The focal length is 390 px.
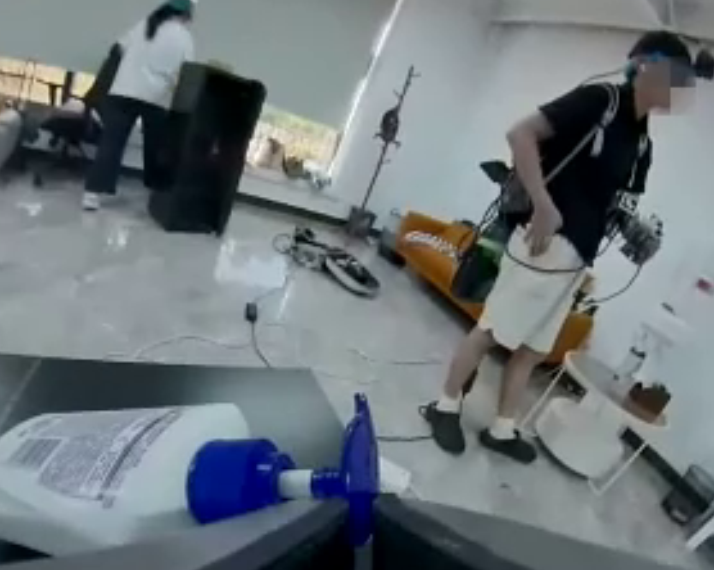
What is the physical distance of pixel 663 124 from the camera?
88.37 inches

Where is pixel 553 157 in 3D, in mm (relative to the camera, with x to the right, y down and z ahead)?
(652, -431, 1186)

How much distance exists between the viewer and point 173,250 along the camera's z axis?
2.19 m

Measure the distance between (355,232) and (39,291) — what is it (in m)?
2.86

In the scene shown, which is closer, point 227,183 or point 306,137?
point 227,183

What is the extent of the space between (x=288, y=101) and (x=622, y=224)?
307.7cm

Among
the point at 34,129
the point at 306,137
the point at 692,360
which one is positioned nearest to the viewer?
the point at 692,360

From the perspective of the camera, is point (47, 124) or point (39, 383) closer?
point (39, 383)

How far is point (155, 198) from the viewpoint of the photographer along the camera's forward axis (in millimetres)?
2443

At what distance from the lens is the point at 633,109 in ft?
3.53

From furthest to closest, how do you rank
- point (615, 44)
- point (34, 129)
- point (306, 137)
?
point (306, 137) → point (615, 44) → point (34, 129)

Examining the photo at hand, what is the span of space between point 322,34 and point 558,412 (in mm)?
3536

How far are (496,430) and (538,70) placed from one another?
3.31m

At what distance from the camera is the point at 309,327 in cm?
200.4

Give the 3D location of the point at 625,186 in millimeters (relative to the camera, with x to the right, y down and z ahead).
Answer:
(932, -356, 1177)

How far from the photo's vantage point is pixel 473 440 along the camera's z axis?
1.63m

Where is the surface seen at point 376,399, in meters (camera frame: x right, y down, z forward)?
(0.083, 0.502, 1.653)

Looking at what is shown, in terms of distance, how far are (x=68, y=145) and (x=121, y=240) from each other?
1.29 metres

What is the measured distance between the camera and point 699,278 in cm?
195.7

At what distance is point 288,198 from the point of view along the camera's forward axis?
373.1 centimetres

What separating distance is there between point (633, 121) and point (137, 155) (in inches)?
135.59

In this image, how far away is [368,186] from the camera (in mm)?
3974

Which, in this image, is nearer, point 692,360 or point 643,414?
point 643,414
